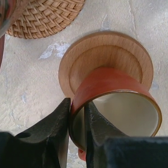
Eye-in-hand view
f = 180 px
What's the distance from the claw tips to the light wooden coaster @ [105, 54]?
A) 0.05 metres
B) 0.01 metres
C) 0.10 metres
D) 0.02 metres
A)

